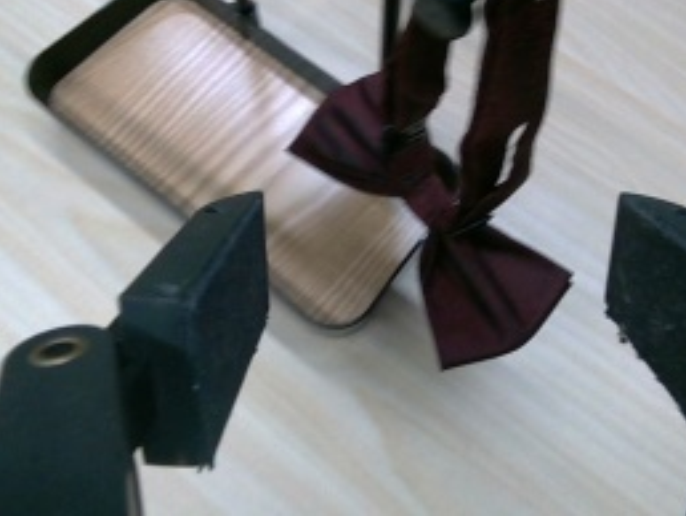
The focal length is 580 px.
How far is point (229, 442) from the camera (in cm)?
24.1
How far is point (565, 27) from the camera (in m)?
0.343
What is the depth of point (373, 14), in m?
0.337
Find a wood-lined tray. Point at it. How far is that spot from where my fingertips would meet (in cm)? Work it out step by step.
Where the fingertips would meet: pixel (435, 230), depth ≈ 11.2 cm
Wood-lined tray: pixel (174, 83), depth ≈ 29.7 cm
Forward = object depth - fingertip depth = 29.7 - 11.2 = 18.5 cm
Right of the fingertips ≈ -12.0 cm
Down from the fingertips ≈ -6.4 cm
Total distance = √(forward² + right² + down²) = √(18.5² + (-12.0)² + (-6.4)²) = 23.0 cm
